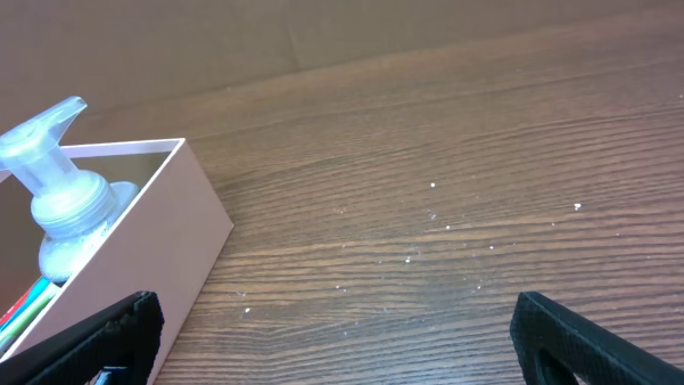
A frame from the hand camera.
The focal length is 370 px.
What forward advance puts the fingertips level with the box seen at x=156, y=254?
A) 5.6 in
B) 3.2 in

A

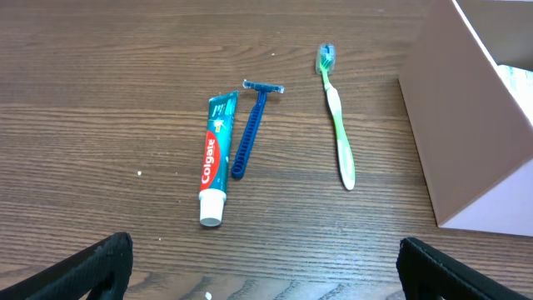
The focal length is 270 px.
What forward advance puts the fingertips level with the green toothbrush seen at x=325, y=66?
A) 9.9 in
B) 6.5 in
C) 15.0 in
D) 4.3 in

A

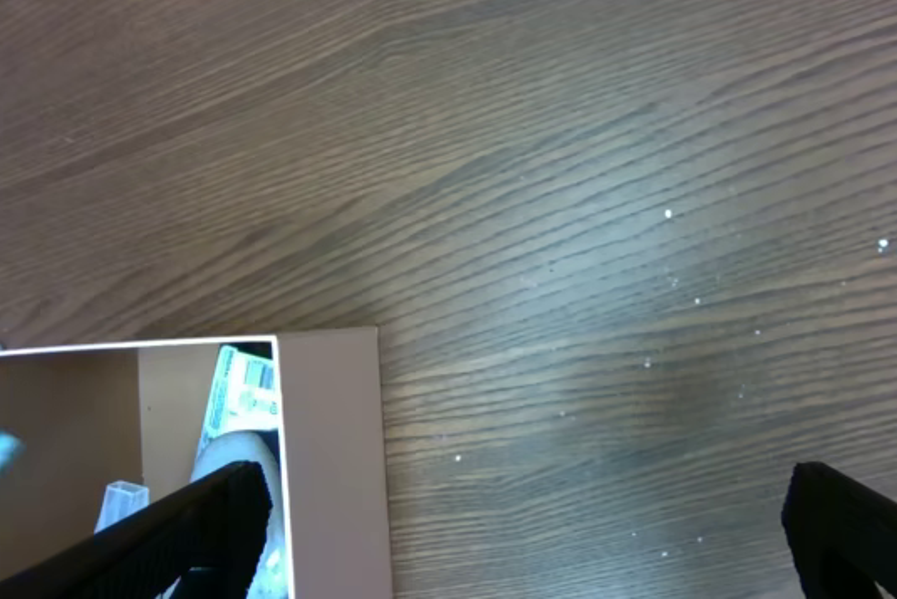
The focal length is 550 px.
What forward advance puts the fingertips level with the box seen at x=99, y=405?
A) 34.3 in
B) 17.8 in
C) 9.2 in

C

